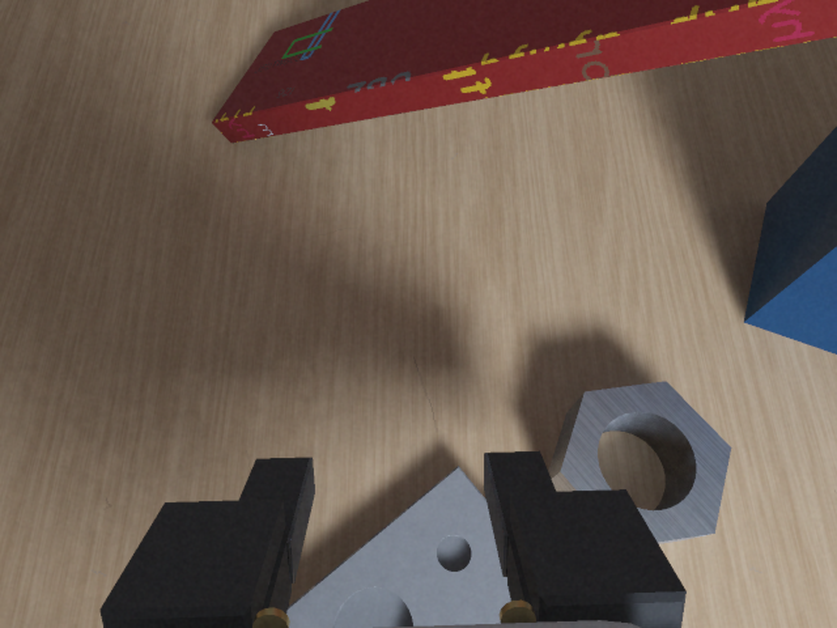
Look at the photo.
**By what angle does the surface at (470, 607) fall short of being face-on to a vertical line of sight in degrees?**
0 deg.

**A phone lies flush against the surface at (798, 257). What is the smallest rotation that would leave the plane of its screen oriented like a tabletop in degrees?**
90 deg.

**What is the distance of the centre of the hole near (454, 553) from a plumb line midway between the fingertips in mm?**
21 mm.

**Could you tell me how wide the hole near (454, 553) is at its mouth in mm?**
9 mm.

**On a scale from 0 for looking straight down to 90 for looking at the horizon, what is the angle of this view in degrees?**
25 deg.

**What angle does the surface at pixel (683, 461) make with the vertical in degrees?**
0 deg.

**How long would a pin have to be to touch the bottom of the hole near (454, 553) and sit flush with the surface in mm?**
4 mm.

